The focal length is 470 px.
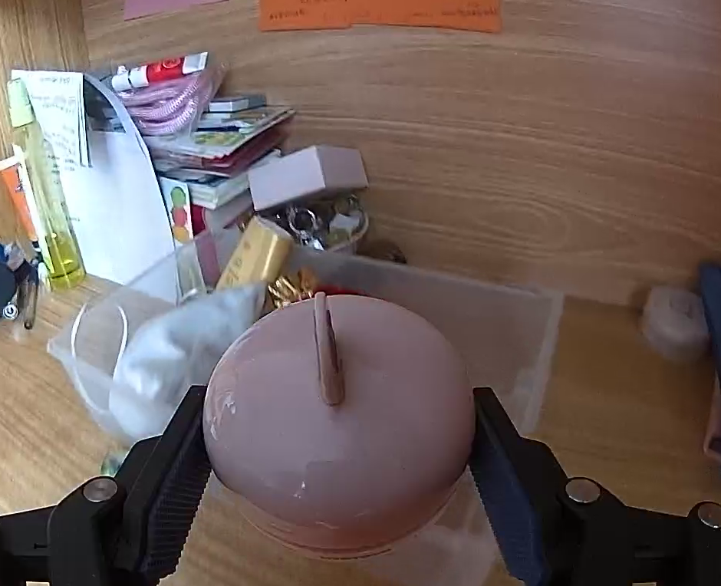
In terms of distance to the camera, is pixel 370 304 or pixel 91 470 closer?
pixel 370 304

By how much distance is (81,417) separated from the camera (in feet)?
0.926

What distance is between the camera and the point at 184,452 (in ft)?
0.287

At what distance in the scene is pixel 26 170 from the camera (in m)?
0.346

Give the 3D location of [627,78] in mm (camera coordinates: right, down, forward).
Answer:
(194, -151, 276)

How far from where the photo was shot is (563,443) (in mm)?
258

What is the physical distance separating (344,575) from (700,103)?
0.375 meters

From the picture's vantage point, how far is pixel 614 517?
6.6 centimetres

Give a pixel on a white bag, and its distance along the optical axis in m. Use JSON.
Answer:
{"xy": [176, 352], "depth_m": 0.225}

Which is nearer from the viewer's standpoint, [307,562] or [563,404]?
[307,562]

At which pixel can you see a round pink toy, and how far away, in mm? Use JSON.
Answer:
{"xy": [337, 421], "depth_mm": 86}

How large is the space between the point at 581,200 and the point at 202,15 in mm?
379

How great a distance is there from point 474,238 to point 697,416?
0.233 meters

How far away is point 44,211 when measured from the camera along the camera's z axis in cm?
37.7

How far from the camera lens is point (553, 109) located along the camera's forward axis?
314 mm

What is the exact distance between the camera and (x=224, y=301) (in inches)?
10.47

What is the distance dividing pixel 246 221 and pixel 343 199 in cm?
8.4

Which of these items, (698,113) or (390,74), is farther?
(390,74)

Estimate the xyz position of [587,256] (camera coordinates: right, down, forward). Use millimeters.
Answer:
(188, -29, 360)
